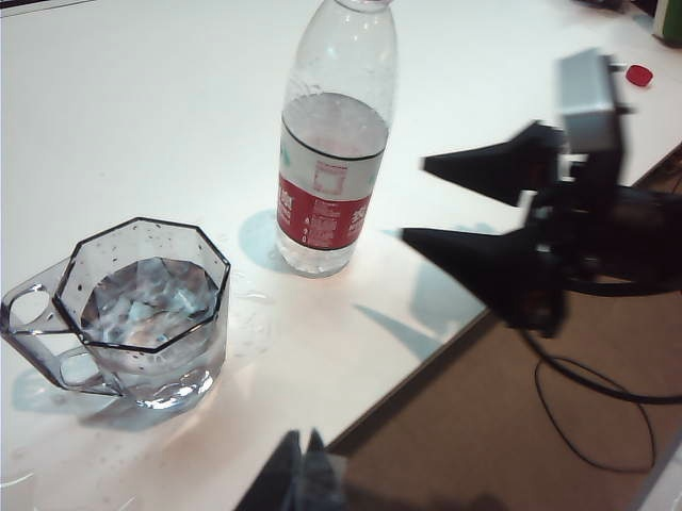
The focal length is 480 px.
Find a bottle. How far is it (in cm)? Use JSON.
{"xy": [337, 112], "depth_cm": 26.9}
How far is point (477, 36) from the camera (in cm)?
67.8
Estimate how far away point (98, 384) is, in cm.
30.6
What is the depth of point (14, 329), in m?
0.226
